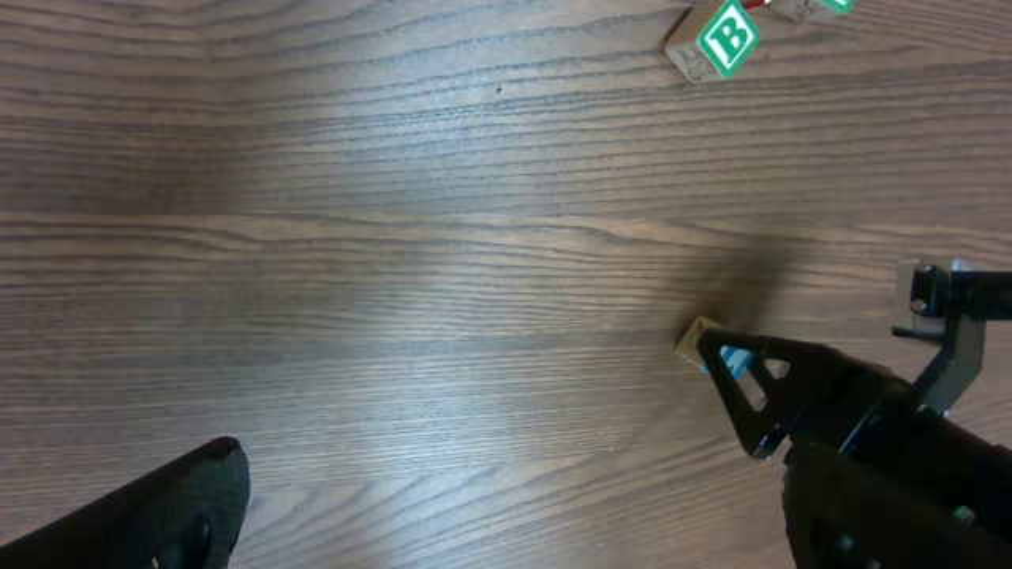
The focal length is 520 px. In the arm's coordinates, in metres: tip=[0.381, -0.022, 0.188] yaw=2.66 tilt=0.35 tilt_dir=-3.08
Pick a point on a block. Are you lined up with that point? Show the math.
Block: pixel (712, 45)
Spot straight below the gripper: (397, 251)
Offset right in the image ≈ 0.160 m
Offset up in the image ≈ 0.106 m
Image right, in the arm's axes = (cos(yaw), sin(yaw)) = (cos(2.66), sin(2.66)) = (-0.886, 0.463)
Image up, in the arm's axes = (-sin(yaw), cos(yaw)) = (-0.463, -0.886)
Move = offset right · image right + offset up · image up = 0.160 · (-0.886, 0.463) + 0.106 · (-0.463, -0.886) = (-0.191, -0.020) m
Target = tip + move = (0.381, -0.022) + (-0.191, -0.020) = (0.190, -0.042) m
Distance to move = √((-0.191)² + (-0.020)²) = 0.192 m
Lined up (within 0.02 m)? 0.192 ≥ 0.02, so no
